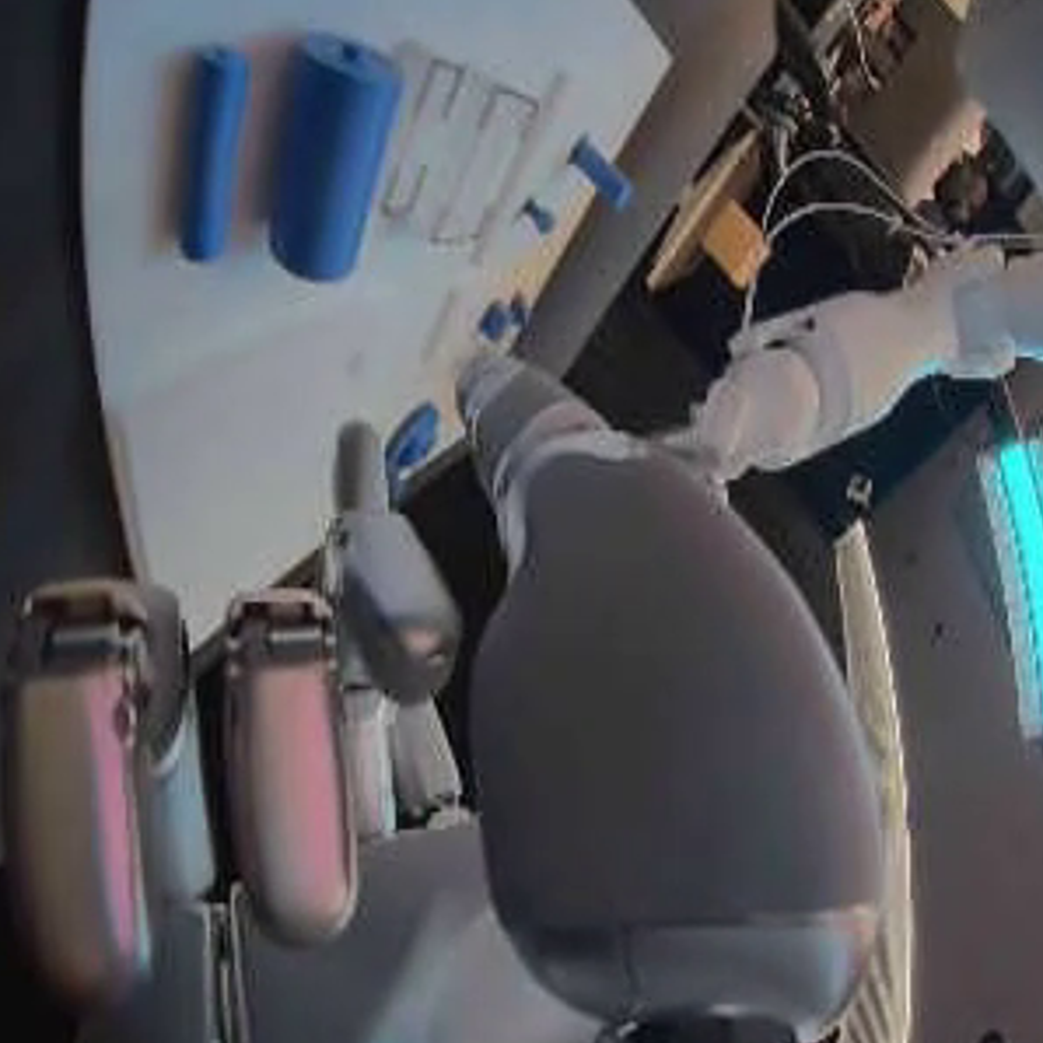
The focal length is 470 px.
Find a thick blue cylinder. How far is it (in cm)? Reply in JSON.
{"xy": [341, 110], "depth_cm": 10.6}
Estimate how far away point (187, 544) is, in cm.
23.0
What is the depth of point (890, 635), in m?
1.932
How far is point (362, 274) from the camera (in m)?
0.207
